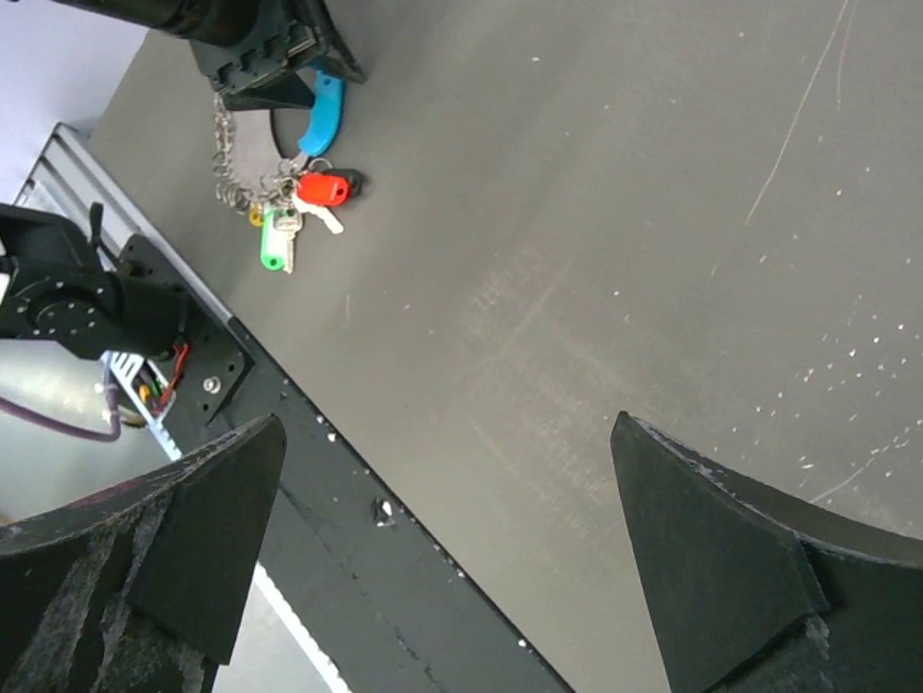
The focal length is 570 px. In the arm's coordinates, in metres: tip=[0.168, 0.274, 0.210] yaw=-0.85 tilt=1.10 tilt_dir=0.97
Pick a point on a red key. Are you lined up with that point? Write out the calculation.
Red key: at (319, 188)
Spot straight below the gripper: (598, 440)
Error right in the image: about -0.197 m
Error up in the image: about 0.186 m
Image right, in the arm's axes = (cos(yaw), sin(yaw)) = (cos(-0.85), sin(-0.85)) = (0.660, -0.751)
Image up, in the arm's axes = (-sin(yaw), cos(yaw)) = (0.751, 0.660)
Move = error right * image right + error up * image up = -0.197 * (0.660, -0.751) + 0.186 * (0.751, 0.660) = (0.010, 0.271) m
Target = tip + move = (0.168, 0.274) + (0.010, 0.271) = (0.178, 0.545) m
Distance to move = sqrt(0.010^2 + 0.271^2) = 0.271 m
Lined up (within 0.02 m)? 0.271 >= 0.02, so no
